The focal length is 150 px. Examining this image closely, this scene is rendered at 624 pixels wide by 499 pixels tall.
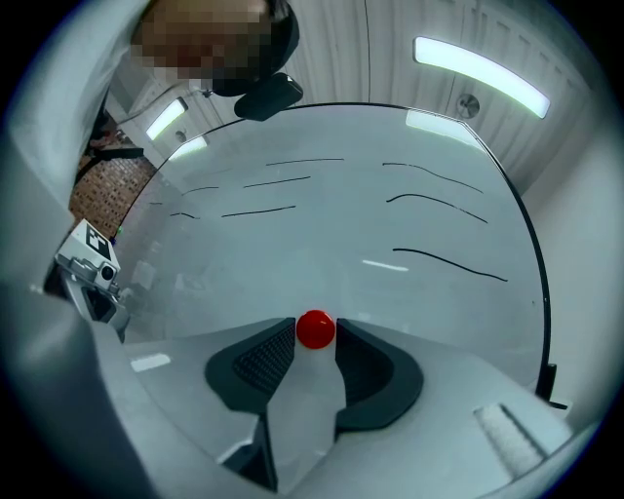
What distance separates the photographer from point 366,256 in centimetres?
12.6

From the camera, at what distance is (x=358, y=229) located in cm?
13.9

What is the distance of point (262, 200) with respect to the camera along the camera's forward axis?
0.181 m

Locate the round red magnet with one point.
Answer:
[314,330]

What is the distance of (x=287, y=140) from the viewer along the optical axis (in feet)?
0.822

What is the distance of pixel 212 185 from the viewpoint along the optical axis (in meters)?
0.229

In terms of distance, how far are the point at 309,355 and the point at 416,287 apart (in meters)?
0.106

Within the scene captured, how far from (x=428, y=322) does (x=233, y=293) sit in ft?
0.570

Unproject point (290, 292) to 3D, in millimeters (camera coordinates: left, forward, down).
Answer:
(20, 123, 39)

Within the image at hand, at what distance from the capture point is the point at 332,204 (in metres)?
0.158

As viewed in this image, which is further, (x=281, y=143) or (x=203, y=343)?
(x=281, y=143)

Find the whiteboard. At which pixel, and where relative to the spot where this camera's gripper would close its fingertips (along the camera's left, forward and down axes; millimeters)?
[341,223], offset (-36, 38, -76)

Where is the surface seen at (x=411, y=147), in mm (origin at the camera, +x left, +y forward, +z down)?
(-163, 190, -165)

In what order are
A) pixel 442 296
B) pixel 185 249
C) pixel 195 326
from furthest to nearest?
pixel 185 249
pixel 195 326
pixel 442 296

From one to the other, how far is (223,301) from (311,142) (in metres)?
0.275

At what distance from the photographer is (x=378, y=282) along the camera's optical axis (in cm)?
11.4

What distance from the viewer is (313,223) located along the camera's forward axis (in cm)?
15.1

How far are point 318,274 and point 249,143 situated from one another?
13.39 inches

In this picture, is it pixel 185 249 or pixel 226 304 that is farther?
pixel 185 249
